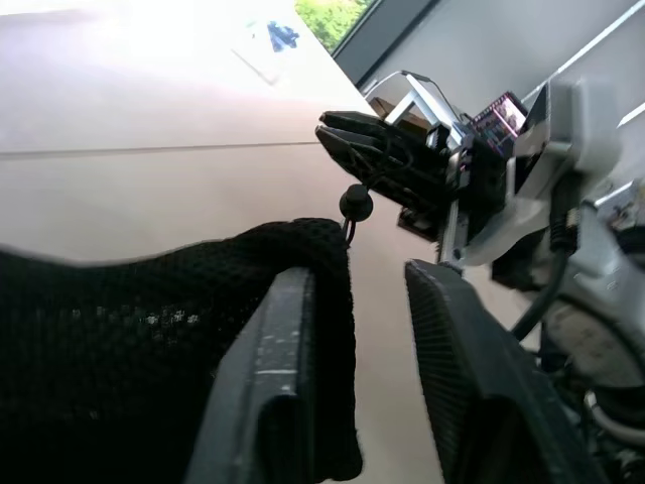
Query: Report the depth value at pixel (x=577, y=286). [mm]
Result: 212
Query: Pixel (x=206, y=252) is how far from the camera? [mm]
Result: 99
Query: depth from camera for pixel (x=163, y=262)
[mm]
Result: 99
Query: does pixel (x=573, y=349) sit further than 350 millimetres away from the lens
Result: nope
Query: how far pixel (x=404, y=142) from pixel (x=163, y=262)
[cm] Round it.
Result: 15
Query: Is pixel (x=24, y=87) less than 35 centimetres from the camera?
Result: yep
